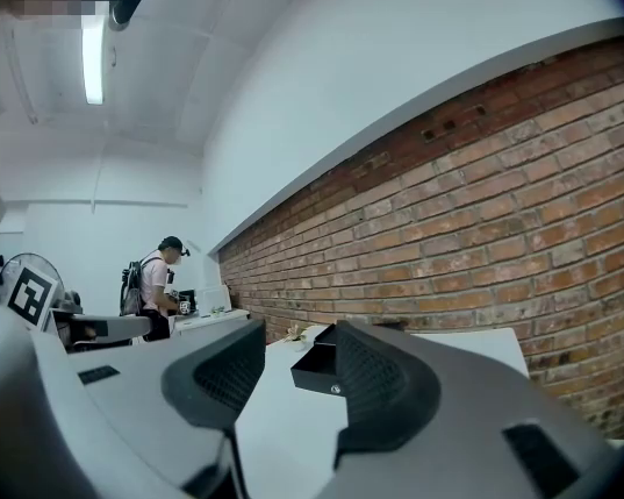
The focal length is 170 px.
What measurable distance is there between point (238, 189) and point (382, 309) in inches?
46.14

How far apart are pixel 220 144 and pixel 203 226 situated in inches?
41.43

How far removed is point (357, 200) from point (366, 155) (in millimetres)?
186

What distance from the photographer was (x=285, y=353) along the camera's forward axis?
0.596m

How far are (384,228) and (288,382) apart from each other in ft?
1.868

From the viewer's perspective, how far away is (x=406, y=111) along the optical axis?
0.405 m

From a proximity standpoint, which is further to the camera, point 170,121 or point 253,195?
point 170,121

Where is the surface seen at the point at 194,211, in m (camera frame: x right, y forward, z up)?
(-1.587, 2.043, 0.507)

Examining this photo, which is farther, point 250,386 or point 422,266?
point 422,266

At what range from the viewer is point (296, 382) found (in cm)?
37.4

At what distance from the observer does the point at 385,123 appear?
46.0 centimetres

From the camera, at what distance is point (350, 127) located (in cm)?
50.8

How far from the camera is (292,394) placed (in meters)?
0.353

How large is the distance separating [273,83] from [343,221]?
98.9cm

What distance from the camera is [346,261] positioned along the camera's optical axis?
72.5cm

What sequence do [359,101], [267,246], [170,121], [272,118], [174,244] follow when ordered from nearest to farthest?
[359,101]
[272,118]
[267,246]
[174,244]
[170,121]

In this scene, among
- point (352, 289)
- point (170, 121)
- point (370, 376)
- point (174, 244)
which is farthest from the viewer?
point (170, 121)

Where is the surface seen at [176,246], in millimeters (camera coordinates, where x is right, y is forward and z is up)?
(-1241, 1343, 17)

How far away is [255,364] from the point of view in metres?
0.085

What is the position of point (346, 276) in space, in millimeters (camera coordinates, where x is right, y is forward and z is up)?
(147, 729, -113)

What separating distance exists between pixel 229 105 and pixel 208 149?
2.532 feet

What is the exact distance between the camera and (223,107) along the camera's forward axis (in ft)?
5.015

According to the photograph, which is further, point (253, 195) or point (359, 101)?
point (253, 195)
